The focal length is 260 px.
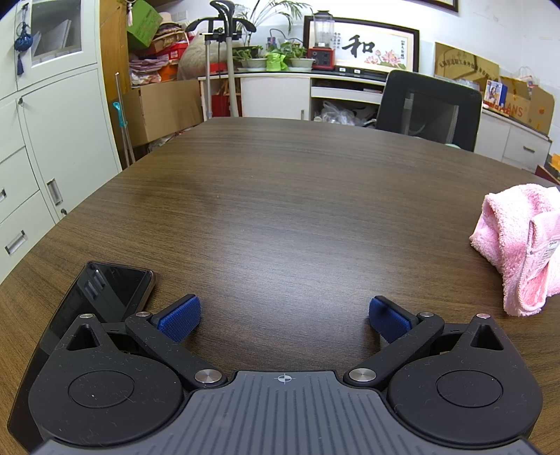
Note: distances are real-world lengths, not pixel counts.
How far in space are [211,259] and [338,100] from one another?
57.39 inches

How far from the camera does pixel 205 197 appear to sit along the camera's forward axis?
25.2cm

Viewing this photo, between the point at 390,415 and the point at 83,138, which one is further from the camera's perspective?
the point at 83,138

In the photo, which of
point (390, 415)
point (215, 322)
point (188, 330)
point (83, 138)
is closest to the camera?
point (390, 415)

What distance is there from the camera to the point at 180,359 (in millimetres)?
67

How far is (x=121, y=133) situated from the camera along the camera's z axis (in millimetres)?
940

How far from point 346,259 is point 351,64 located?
183.8cm

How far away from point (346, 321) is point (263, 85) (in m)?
1.451

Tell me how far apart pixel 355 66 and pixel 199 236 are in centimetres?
185.0

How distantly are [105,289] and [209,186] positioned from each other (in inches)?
6.35

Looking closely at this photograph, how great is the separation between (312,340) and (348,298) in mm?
38

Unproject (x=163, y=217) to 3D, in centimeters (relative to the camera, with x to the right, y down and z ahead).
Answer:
(-11.4, -1.8, 22.4)

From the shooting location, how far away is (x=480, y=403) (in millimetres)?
40

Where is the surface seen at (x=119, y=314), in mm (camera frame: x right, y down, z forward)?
(-100, 46, 130)

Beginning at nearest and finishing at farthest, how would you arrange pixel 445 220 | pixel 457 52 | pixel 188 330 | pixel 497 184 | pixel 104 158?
pixel 188 330 → pixel 445 220 → pixel 497 184 → pixel 104 158 → pixel 457 52

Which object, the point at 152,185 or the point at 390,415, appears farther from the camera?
the point at 152,185

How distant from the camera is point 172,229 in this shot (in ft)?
0.689

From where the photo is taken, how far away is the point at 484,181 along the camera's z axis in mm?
316

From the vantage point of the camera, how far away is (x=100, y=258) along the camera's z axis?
18.0 cm

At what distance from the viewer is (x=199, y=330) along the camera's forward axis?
13.7cm

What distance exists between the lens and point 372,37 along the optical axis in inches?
53.17

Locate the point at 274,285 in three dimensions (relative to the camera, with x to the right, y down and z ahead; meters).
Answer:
(-0.007, 0.031, 0.165)

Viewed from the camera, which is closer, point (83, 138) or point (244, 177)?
point (244, 177)
